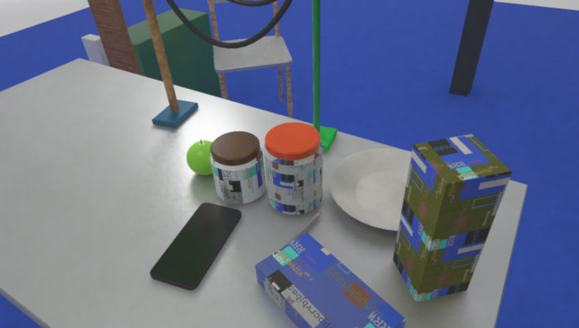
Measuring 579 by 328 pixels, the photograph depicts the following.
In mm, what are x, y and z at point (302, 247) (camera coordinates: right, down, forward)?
(18, 111, 538)

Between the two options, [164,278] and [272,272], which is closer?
[272,272]

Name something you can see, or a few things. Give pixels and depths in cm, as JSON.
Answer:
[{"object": "jar", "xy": [237, 167], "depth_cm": 61.4}, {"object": "phone", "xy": [196, 246], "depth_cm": 58.6}, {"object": "box", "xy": [447, 214], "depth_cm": 41.3}]

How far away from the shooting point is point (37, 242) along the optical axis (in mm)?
617

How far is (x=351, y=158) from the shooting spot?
0.711 meters

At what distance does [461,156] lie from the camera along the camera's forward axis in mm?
417

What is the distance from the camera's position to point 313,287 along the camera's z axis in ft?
1.601

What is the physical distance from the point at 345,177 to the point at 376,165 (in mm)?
70

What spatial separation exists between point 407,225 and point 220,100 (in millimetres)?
592

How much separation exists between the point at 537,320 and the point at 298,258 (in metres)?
1.362

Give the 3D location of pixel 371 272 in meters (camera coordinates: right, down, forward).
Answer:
(0.111, 0.147, 0.546)

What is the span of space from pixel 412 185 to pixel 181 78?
2.328m

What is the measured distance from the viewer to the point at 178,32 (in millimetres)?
2423

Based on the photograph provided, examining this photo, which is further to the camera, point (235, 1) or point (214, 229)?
point (235, 1)

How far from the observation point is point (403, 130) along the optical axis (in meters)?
2.463

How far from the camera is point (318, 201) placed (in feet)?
2.100

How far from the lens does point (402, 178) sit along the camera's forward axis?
69.1 centimetres

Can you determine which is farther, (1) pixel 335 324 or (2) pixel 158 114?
(2) pixel 158 114
